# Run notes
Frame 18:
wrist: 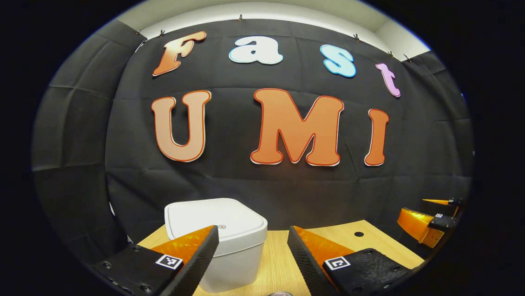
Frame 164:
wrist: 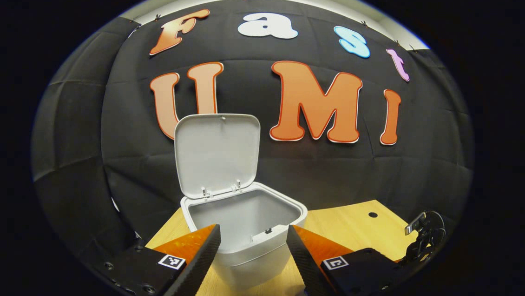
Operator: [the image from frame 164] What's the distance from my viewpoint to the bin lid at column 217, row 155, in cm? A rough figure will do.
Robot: 33 centimeters
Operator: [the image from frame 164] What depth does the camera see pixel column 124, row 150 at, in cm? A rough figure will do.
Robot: 43 centimeters
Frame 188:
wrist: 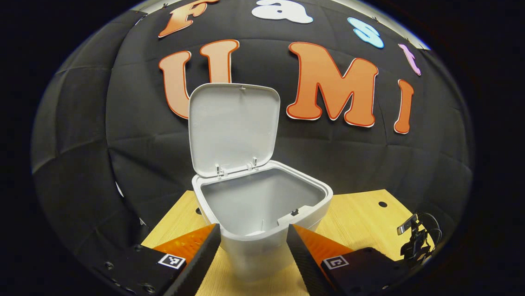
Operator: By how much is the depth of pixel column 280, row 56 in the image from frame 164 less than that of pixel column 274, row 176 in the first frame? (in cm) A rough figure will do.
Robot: 13 centimeters
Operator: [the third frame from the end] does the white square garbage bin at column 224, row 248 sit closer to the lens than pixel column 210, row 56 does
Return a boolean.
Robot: true
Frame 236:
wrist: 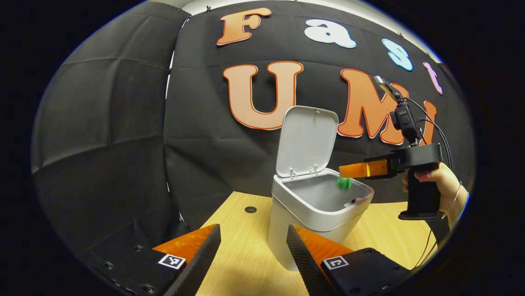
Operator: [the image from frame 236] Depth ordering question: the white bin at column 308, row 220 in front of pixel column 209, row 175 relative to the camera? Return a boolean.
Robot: true
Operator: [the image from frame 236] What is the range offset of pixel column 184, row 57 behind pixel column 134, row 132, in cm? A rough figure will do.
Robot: 11 centimeters
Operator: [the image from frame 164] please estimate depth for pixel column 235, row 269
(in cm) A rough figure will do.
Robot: 17 centimeters
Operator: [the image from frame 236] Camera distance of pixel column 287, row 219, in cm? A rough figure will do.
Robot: 32 centimeters
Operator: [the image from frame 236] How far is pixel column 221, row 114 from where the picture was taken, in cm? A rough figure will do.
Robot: 62 centimeters
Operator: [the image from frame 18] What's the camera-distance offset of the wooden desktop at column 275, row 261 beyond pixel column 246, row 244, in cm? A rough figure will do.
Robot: 16 centimeters
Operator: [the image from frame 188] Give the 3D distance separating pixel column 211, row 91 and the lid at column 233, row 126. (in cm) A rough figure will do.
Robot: 10 centimeters
